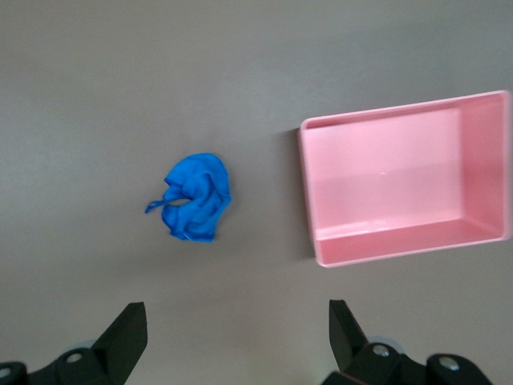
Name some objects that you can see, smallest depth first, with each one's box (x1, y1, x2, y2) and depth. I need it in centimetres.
1. blue cloth: [145, 153, 231, 242]; 54.7 cm
2. pink plastic bin: [299, 91, 511, 267]; 58.7 cm

